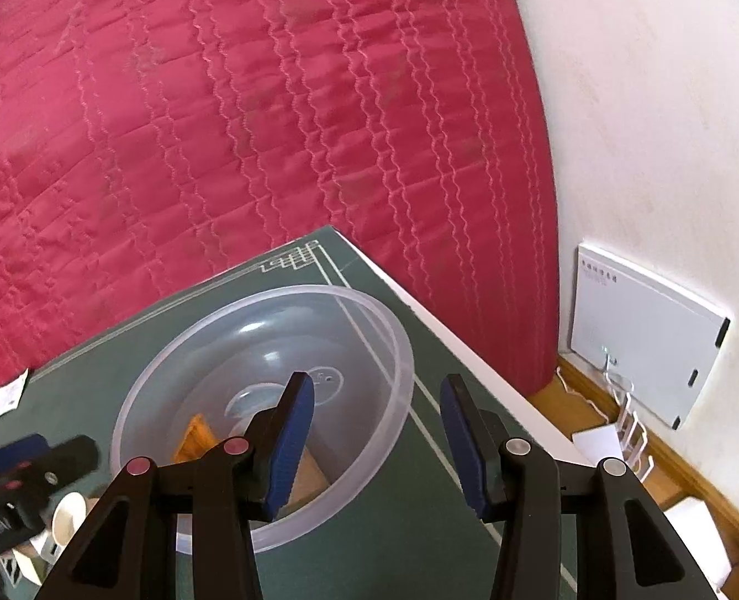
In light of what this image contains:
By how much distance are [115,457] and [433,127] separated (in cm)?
58.2

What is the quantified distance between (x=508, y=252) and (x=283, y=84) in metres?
0.520

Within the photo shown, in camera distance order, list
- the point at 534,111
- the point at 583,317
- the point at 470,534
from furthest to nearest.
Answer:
the point at 583,317, the point at 534,111, the point at 470,534

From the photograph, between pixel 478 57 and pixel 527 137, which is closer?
pixel 478 57

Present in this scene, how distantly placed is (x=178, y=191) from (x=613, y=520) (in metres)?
0.530

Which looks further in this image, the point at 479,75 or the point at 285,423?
the point at 479,75

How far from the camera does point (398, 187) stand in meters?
0.523

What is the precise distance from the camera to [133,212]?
40.0 centimetres

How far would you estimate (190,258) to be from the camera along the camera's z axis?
1.505 ft

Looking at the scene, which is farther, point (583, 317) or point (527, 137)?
point (583, 317)

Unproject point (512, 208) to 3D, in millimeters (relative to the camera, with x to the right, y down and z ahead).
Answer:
(280, -178, 611)

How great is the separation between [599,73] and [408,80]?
0.363m

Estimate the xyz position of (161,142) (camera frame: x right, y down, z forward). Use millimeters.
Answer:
(-292, -217, 373)

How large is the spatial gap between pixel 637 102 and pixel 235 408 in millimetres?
711

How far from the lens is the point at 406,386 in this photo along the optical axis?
0.171 m

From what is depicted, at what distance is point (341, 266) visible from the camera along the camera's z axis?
0.376m

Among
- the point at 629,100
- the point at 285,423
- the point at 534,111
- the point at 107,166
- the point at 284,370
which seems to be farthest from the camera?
the point at 534,111

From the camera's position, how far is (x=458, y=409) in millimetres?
95

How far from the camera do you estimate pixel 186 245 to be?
1.477 ft

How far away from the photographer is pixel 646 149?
40.5 centimetres

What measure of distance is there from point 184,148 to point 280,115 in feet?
0.475

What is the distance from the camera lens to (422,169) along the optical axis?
523 mm

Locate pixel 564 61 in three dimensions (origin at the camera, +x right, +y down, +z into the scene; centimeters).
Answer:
(37.3, -45.6, 45.3)
